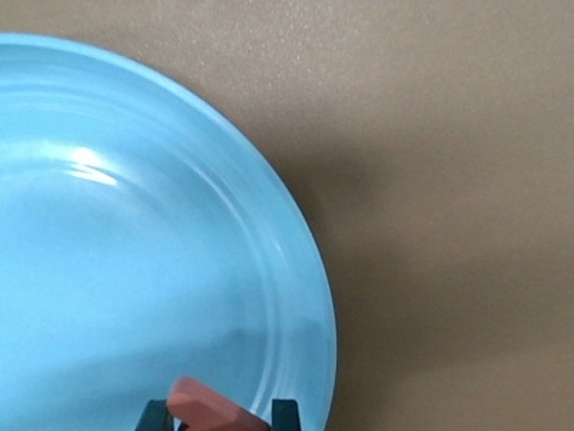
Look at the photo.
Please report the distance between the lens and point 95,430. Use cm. Somewhere near 19.9 cm.
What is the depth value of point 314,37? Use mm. Close to 182 mm.
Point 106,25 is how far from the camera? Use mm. Maybe 178 mm.
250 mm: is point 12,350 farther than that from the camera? no
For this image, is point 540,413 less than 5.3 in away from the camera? no
